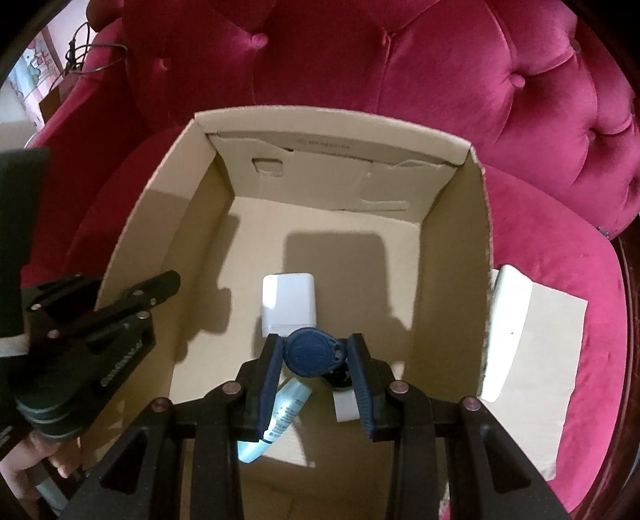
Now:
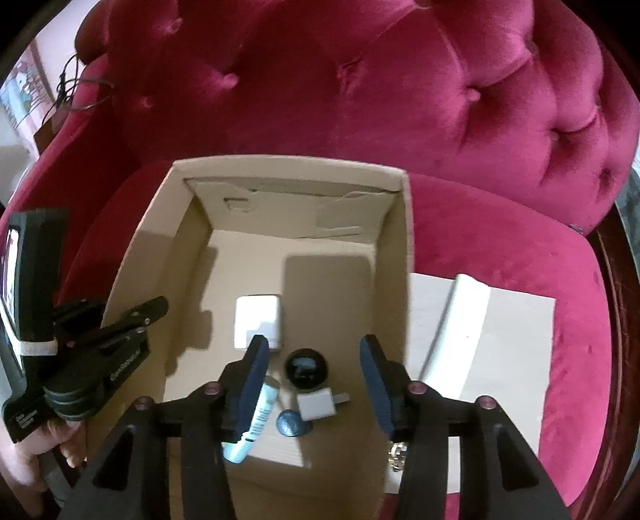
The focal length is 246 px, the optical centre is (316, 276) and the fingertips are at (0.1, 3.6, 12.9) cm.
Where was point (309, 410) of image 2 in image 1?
[342, 410]
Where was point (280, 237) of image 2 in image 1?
[314, 208]
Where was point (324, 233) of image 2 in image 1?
[366, 207]
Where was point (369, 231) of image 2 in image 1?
[417, 208]
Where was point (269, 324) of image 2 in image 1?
[300, 306]
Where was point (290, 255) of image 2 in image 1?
[325, 229]
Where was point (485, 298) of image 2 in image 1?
[528, 292]
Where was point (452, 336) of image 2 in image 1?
[497, 331]
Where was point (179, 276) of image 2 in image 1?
[193, 247]
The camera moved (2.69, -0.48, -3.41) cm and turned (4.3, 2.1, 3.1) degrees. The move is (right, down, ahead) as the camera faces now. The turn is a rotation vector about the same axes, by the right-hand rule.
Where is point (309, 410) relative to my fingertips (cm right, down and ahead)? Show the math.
Match in image 1: (342, 410)
Lens distortion: too large to triangulate
Estimated depth ≈ 18.3 cm
Right of the camera ≈ -0.6 cm
Down from the camera ≈ 11.1 cm
Offset = (right, down, depth) − fingertips = (-0.6, 11.1, 18.3) − (0.1, 3.6, 12.9) = (-0.7, 7.5, 5.4) cm
Would the fingertips close on that exact spot? no
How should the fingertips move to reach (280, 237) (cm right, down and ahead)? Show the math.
Match in image 1: (314, 208)
Lens distortion: small
Corrected for the turn = (314, 208) rotated by (-4.3, -2.1, -3.1) degrees = (302, 228)
Parallax in x = 302 − 280 = 22 px
Pixels from centre = 302 − 316 = -14 px
Depth = (focal length × move right − pixels from centre × move ahead) ÷ parallax = (246 × 2.69 − (-14) × (-3.41)) ÷ 22 = (661.74 − 47.74) ÷ 22 = 614 ÷ 22 = 27.9 cm
Right of the camera = (x − centre x) × depth ÷ focal length = (280 − 316) × 27.9 ÷ 246 = -4.1 cm
Down from the camera = (y − centre y) × depth ÷ focal length = (237 − 276) × 27.9 ÷ 246 = -4.4 cm
Offset = (right, down, depth) − fingertips = (-4.1, -4.4, 27.9) − (0.1, 3.6, 12.9) = (-4.2, -8.0, 15.0) cm
Would the fingertips close on that exact spot? no
